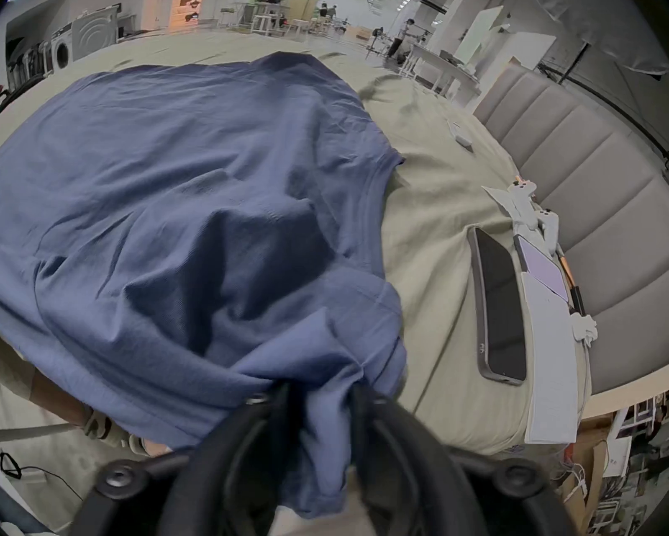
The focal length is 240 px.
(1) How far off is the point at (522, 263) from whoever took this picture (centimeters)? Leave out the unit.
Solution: 26.9
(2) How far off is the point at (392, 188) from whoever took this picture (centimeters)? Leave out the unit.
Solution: 22.6
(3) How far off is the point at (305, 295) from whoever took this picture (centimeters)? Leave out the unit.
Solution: 12.9
